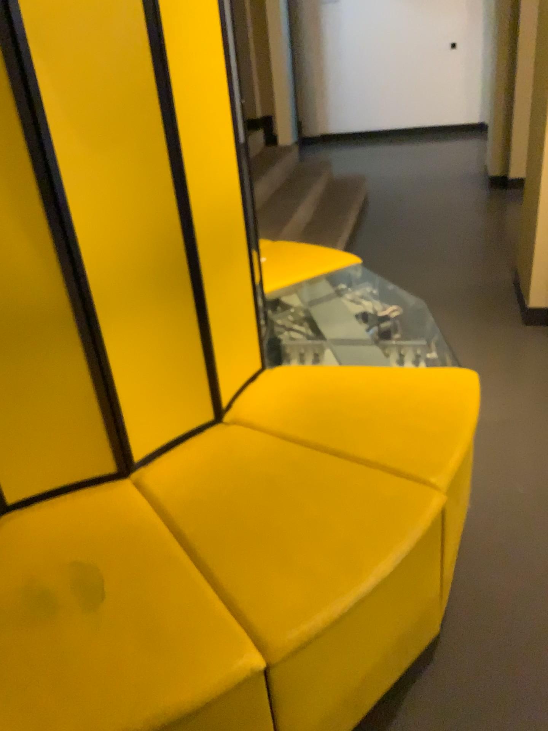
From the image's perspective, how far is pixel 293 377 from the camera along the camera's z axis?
1706 millimetres

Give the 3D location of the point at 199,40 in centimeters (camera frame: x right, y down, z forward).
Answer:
(-16, -69, 133)

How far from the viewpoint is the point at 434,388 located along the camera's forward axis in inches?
61.1

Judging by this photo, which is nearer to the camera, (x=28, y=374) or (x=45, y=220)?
(x=45, y=220)

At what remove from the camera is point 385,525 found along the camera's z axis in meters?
1.18

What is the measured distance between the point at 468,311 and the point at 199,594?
8.08 ft

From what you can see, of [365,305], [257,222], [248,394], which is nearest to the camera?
[248,394]

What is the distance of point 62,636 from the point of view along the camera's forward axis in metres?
1.02

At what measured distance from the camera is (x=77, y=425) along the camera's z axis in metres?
1.34

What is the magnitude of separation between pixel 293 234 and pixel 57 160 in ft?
9.75

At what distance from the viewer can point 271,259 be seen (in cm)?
260

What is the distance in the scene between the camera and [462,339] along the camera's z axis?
9.43 feet

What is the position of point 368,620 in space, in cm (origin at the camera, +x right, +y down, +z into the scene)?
(18, 50, 117)

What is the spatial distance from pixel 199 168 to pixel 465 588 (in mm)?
1270

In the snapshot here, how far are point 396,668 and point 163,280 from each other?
3.26ft

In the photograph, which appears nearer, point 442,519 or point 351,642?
point 351,642

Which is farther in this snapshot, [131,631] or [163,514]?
[163,514]

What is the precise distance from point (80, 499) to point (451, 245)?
332cm

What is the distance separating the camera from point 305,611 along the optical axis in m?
1.02

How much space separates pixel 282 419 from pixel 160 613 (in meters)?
0.61

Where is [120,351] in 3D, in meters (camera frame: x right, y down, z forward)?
(-0.33, -0.01, 1.33)

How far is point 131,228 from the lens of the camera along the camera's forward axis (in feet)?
4.16

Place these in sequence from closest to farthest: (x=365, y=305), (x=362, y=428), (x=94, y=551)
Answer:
(x=94, y=551) < (x=362, y=428) < (x=365, y=305)
